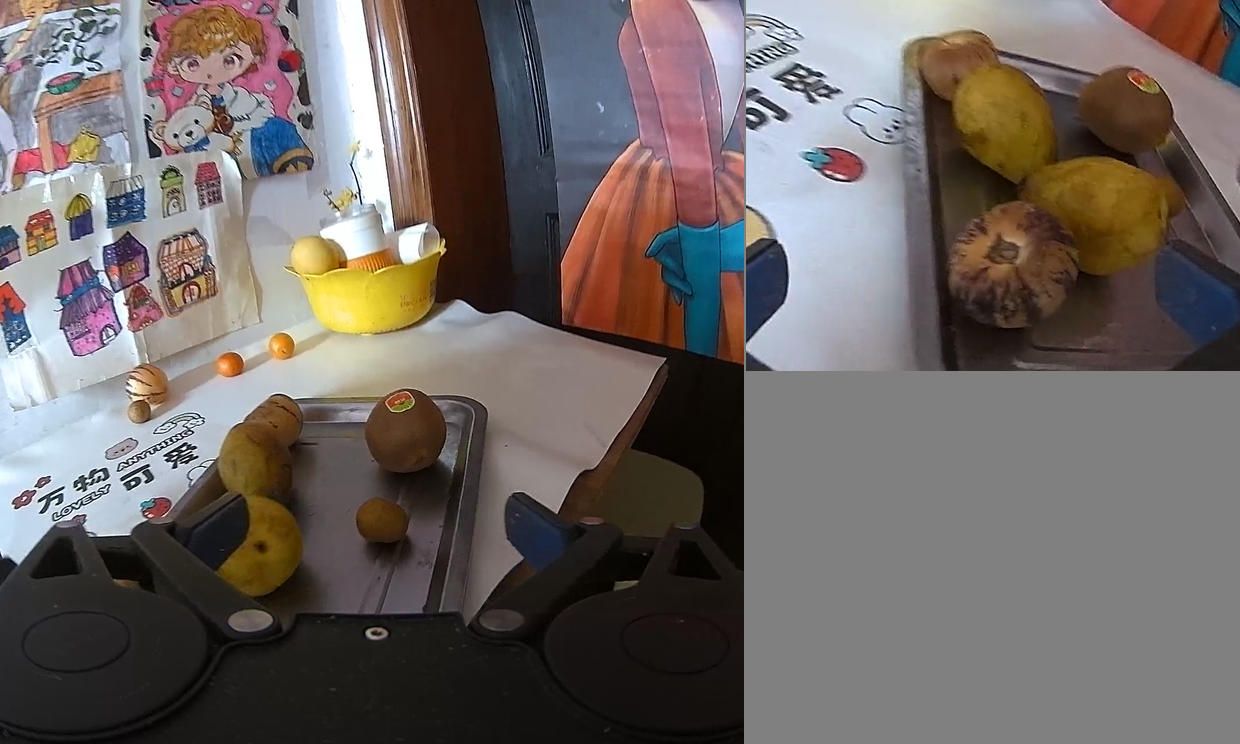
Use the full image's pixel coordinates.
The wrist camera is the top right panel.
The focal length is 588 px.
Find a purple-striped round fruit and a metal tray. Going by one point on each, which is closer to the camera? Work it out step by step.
Purple-striped round fruit: pixel (1012, 275), depth ≈ 20.8 cm
Metal tray: pixel (920, 187), depth ≈ 27.3 cm
Comparison: 20.8 < 27.3
Closer: purple-striped round fruit
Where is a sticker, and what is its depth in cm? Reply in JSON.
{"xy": [1143, 82], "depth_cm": 37.7}
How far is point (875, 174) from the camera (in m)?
0.290
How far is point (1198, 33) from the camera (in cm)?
89.1
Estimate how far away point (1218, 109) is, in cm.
54.6
